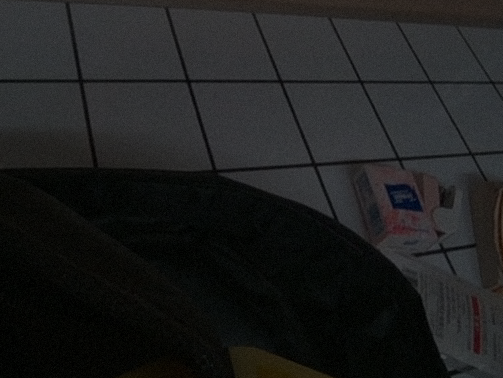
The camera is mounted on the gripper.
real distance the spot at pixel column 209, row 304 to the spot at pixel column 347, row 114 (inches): 11.0
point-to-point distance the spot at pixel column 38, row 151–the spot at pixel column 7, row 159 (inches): 0.9
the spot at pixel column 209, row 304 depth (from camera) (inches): 14.0
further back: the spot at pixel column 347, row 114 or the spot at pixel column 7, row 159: spot at pixel column 347, row 114
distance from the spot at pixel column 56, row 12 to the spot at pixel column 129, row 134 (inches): 5.8
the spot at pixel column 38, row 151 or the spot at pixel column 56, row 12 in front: spot at pixel column 38, row 151
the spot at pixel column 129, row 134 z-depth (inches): 17.5
